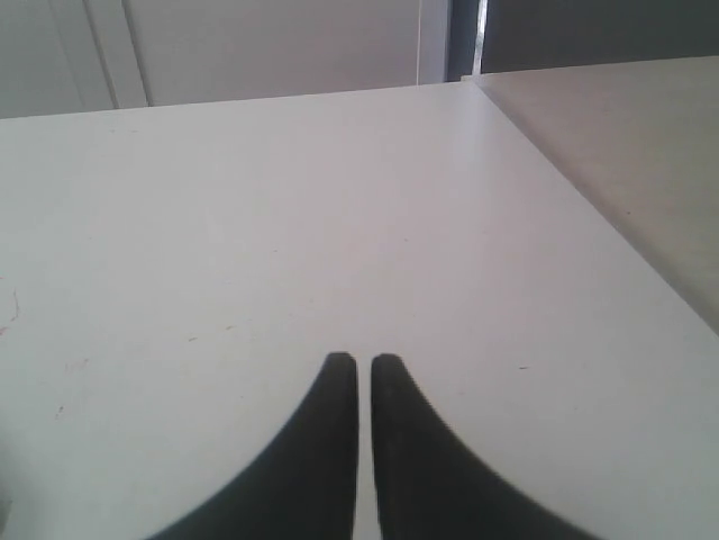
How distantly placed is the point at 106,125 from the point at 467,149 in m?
0.406

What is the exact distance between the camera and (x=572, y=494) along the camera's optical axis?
27.0 centimetres

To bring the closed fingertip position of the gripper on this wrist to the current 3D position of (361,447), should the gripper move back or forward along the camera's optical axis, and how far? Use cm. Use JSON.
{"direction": "back", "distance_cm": 2.8}

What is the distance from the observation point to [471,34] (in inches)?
36.20

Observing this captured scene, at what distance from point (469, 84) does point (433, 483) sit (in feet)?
2.289

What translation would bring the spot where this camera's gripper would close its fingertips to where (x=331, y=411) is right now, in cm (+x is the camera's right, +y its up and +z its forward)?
(-0.6, 0.8, -3.4)

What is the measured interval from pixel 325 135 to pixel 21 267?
1.027ft

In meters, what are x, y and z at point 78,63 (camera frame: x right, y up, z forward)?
(-0.453, 0.293, 0.904)

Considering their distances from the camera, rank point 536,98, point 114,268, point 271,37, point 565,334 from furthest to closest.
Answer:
point 271,37 → point 536,98 → point 114,268 → point 565,334

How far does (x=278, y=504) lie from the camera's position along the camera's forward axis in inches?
2.48

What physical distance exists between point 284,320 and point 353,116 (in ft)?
1.114

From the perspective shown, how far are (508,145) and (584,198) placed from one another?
0.113m

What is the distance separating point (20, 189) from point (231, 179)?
0.194m

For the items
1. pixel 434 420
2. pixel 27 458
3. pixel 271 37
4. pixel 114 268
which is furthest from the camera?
pixel 271 37

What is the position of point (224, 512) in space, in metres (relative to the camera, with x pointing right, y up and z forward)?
(-0.015, -0.030, 0.062)

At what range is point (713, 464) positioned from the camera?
278 millimetres

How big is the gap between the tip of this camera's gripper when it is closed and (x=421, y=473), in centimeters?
5.1

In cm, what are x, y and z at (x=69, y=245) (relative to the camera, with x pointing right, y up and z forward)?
(-23.0, 0.0, 44.5)

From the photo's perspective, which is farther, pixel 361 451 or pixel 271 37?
pixel 271 37

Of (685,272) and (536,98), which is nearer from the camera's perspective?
(685,272)

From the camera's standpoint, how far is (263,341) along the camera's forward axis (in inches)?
13.99

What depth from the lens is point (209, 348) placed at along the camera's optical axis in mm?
352

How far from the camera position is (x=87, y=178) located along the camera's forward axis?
53.5 centimetres

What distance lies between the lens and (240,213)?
47.9cm

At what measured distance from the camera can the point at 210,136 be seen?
0.604 meters

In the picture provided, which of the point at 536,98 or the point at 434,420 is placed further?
the point at 536,98

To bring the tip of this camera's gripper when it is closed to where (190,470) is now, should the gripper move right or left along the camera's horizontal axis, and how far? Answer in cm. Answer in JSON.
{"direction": "left", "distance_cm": 8.7}
